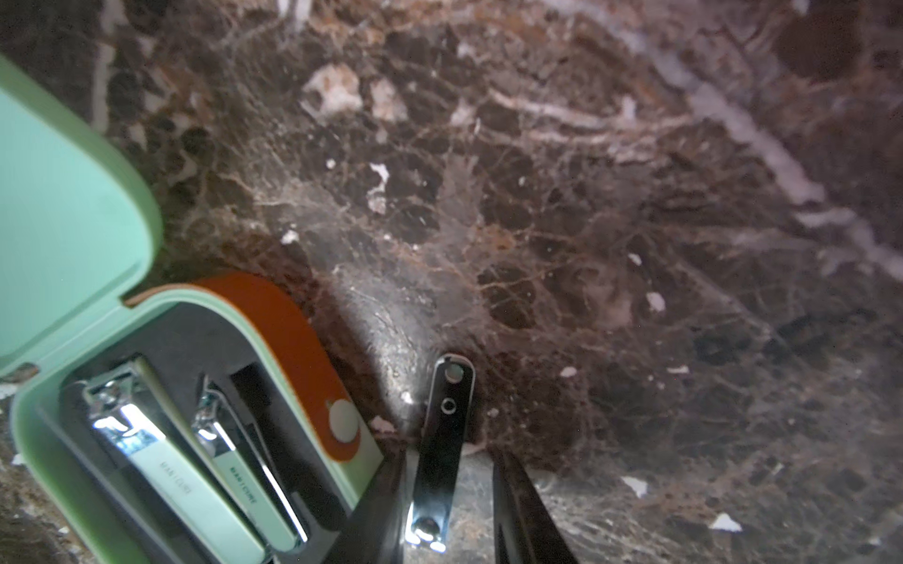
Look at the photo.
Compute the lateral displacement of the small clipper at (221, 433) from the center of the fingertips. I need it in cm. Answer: 6.9 cm to the left
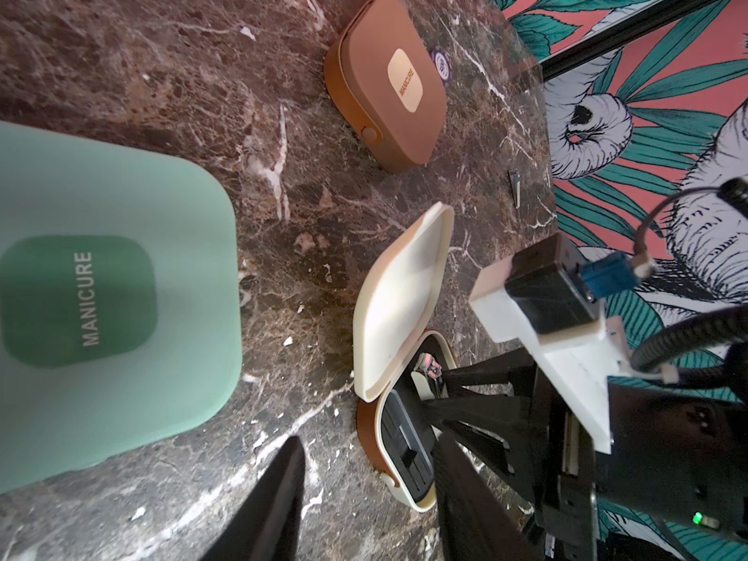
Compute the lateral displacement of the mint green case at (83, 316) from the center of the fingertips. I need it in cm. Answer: 9.7 cm to the left
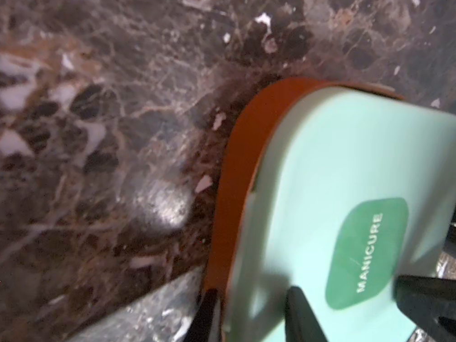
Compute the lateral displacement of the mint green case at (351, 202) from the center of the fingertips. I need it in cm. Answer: 3.3 cm to the right
